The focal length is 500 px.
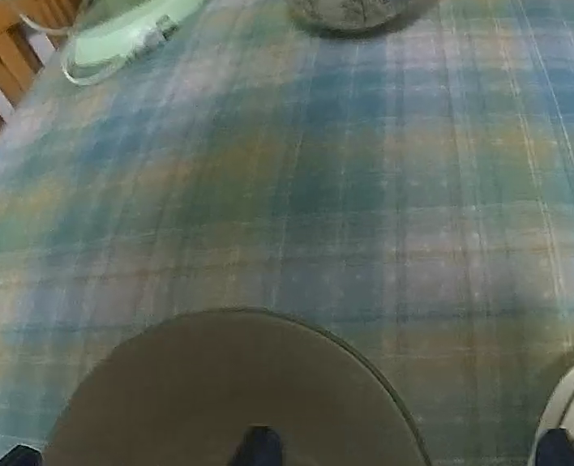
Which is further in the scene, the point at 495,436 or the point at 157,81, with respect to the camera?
the point at 157,81

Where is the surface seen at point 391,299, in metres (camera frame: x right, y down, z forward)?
(0.049, 0.031, 0.229)

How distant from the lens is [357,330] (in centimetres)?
22.5

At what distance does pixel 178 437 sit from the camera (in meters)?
0.15

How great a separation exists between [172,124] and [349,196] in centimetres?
16.0

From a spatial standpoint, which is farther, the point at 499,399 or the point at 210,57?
the point at 210,57

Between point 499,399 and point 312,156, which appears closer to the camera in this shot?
point 499,399

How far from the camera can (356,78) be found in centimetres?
33.3

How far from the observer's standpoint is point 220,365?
0.14 meters

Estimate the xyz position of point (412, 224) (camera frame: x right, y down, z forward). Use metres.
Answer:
(0.064, -0.005, 0.250)

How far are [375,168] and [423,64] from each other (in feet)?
0.34

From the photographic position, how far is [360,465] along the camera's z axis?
0.12 meters

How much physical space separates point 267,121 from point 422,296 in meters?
0.17

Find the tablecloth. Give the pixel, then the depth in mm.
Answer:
(411, 160), 276 mm

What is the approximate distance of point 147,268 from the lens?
0.28m

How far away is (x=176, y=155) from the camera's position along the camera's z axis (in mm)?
335

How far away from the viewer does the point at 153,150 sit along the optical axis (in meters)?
0.35

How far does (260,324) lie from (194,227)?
163mm
